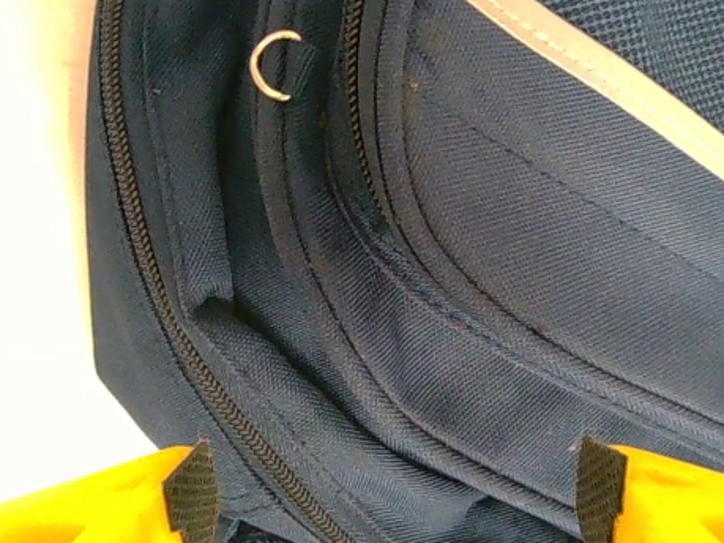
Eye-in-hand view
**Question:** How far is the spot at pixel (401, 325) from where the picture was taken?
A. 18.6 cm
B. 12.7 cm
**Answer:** B

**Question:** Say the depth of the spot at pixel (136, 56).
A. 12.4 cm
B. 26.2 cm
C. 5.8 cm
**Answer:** A

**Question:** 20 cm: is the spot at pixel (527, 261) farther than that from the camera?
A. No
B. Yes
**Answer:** A

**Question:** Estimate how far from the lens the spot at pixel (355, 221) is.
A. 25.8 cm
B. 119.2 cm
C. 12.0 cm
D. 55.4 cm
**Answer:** C

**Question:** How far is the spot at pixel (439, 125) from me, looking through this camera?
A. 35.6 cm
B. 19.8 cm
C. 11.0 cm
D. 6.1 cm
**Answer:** C

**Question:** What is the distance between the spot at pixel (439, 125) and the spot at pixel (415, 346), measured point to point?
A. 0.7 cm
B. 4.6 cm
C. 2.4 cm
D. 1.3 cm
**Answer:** B

